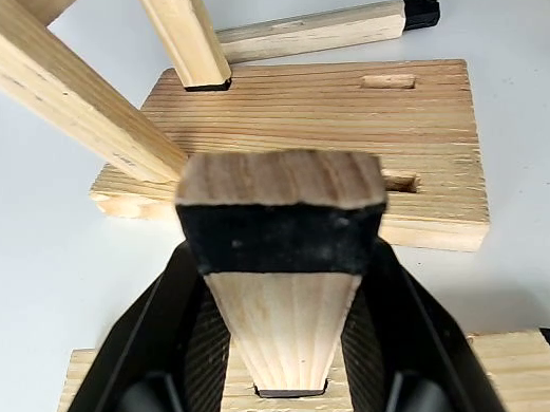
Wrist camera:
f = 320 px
(1) Which one is less deep in the scene, the point at x=205, y=14 or the point at x=120, y=242? Format: JSON
Solution: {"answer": "point at x=120, y=242"}
(2) Report the point-to-point distance between the short crossbar @ x=284, y=325 and the point at x=205, y=14. Answer in cm. Format: JSON
Solution: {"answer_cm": 22.2}
(3) Between the point at x=417, y=71 and the short crossbar @ x=284, y=325, which is nearer the lens? Format: JSON
Solution: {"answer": "short crossbar @ x=284, y=325"}
(4) Going by depth from the camera, is the point at x=139, y=268 the nearer one relative to the point at x=50, y=100? Format: JSON
Solution: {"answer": false}
(5) Looking at this photo, what's the depth of the point at x=446, y=119 in cm? Format: JSON
Solution: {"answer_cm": 17.8}
(6) So how far away from us is the point at x=422, y=313 in this picture in cm? Format: JSON
Solution: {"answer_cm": 6.2}
(7) how far apart the point at x=417, y=71 and the point at x=120, y=242
Answer in cm. Format: JSON
Solution: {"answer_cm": 21.1}
